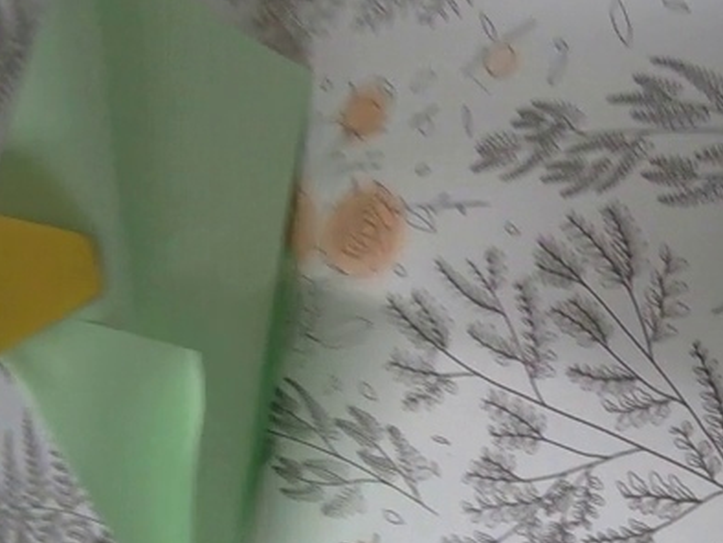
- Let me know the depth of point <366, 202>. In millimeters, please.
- 224 millimeters from the camera.
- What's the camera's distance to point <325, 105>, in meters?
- It's about 0.241 meters away.
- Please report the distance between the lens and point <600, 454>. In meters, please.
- Approximately 0.164 meters.
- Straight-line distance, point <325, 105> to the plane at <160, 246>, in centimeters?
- About 7.9 centimeters.
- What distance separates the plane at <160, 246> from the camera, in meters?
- Somewhere near 0.193 meters.
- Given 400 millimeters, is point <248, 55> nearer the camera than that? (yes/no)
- yes
